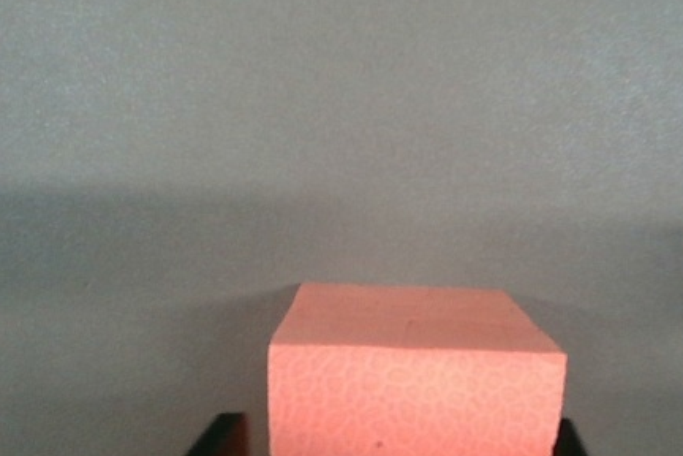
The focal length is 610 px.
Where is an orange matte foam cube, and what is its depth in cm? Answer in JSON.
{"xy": [416, 398], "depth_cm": 12.3}
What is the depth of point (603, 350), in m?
0.186
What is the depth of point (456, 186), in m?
0.177
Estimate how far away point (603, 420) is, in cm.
18.9
